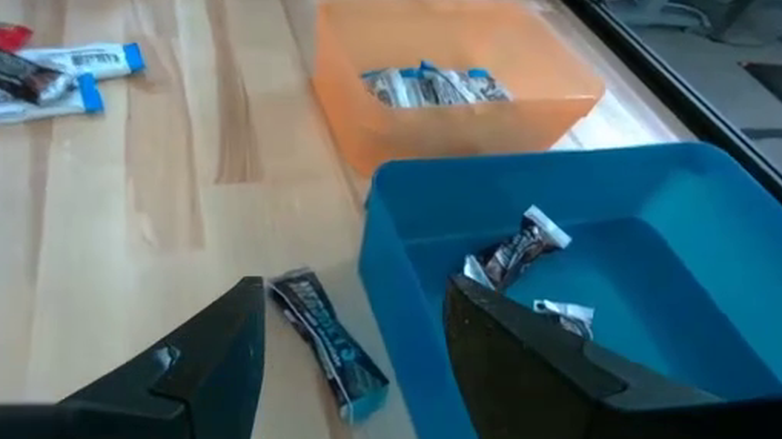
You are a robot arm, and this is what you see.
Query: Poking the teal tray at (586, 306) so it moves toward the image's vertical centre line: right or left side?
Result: Right.
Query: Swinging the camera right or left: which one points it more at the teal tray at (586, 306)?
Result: Right.
